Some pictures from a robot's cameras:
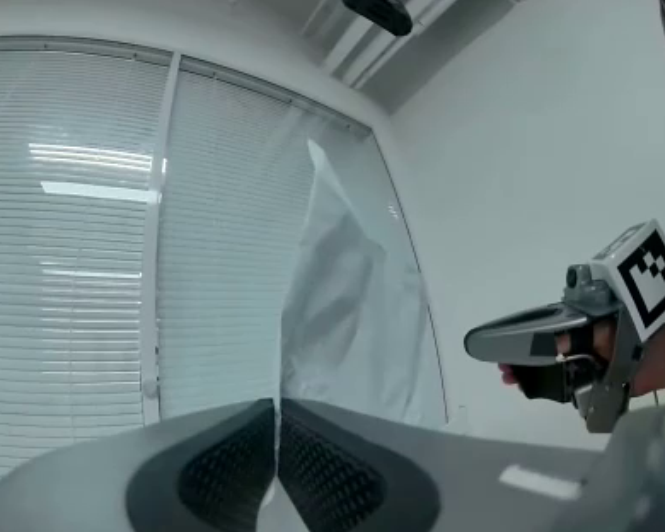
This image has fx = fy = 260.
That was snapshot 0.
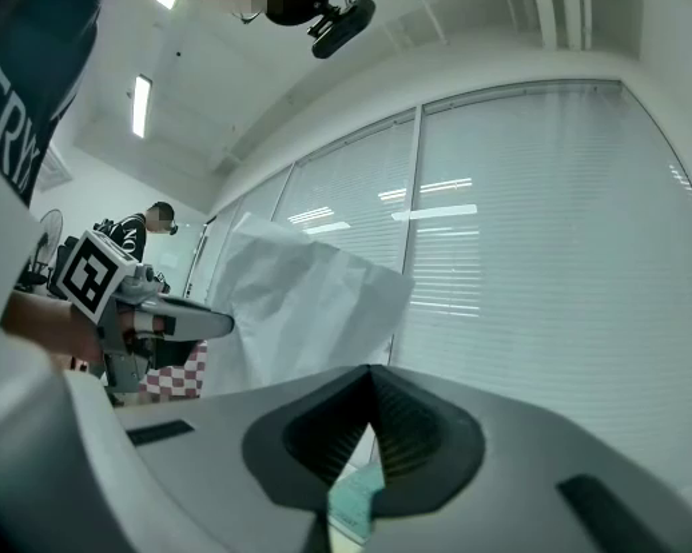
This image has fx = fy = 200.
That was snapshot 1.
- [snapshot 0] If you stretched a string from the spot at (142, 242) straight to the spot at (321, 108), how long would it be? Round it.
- 105 centimetres
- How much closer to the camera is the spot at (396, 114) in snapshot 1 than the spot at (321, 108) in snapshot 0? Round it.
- 28 centimetres
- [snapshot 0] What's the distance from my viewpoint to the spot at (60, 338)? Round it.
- 32 centimetres
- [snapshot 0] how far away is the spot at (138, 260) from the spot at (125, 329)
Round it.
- 16 centimetres
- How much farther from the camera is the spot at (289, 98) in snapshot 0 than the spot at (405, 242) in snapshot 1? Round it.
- 36 centimetres
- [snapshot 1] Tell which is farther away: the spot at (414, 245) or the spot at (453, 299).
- the spot at (414, 245)
